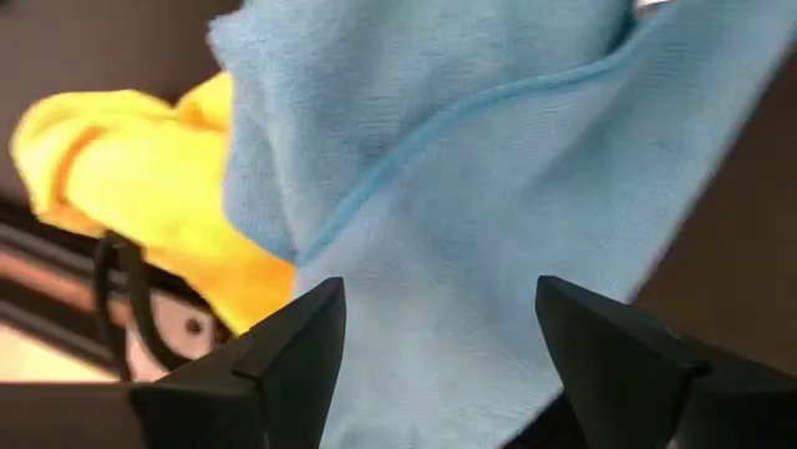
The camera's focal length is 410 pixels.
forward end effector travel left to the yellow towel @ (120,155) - 0.055 meters
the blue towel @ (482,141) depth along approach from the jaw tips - 0.040 meters
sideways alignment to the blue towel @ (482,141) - 0.017 meters to the right
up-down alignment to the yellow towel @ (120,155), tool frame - 0.030 meters up
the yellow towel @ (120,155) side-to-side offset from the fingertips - 0.117 meters to the left
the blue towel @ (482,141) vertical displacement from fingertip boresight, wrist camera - 0.037 meters up
